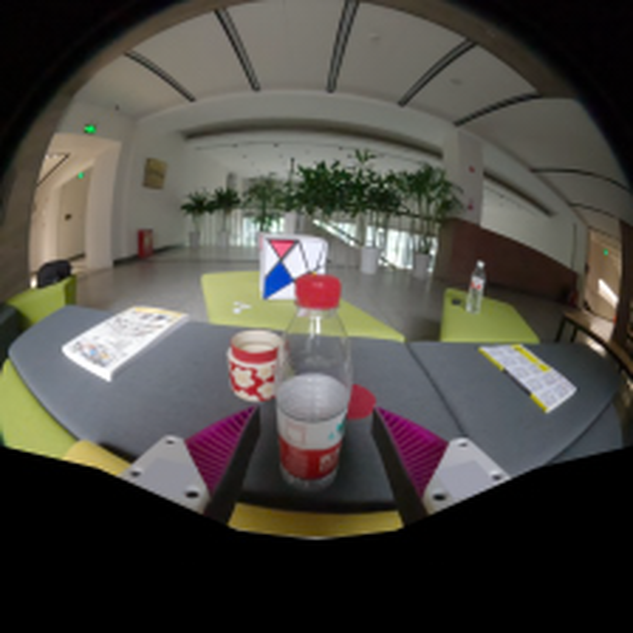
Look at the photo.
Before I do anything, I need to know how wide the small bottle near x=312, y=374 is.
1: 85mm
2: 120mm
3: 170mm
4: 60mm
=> 4: 60mm
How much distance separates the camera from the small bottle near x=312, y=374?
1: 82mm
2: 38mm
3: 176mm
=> 3: 176mm
